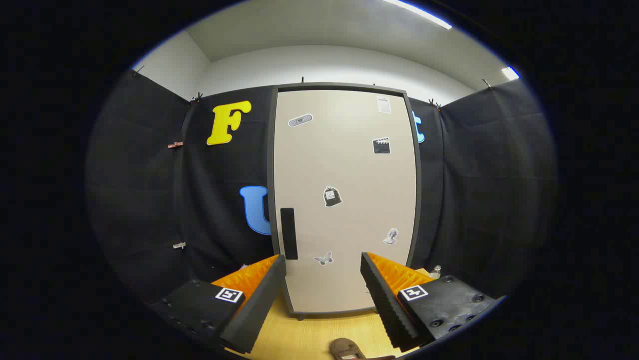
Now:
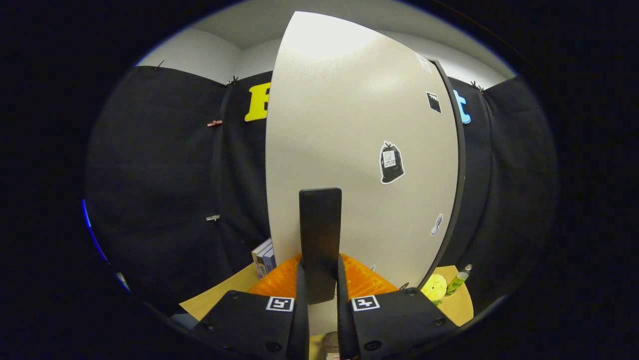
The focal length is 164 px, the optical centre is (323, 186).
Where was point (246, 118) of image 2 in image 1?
[209, 141]
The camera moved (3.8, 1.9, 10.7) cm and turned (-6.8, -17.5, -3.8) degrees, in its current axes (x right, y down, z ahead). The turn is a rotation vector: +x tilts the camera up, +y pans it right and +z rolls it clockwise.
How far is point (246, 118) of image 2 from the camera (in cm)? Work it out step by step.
Same point in image 1: (209, 141)
Lens distortion: too large to triangulate
Estimated depth ~ 68.5 cm
